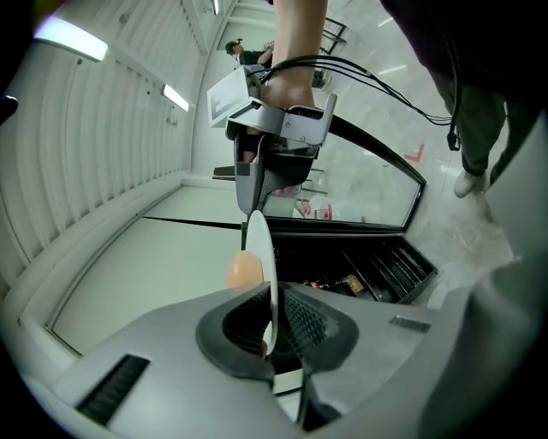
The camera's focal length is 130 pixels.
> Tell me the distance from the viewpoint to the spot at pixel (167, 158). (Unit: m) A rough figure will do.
Around 2.43 m.
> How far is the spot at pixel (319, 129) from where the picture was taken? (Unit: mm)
Around 123 mm.
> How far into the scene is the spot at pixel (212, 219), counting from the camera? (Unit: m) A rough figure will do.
Around 1.83 m.
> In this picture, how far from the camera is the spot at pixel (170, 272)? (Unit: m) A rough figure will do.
Around 0.88 m.
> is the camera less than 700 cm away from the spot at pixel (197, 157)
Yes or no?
Yes.
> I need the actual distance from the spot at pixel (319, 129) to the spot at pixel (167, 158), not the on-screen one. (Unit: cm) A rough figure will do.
Around 374 cm.
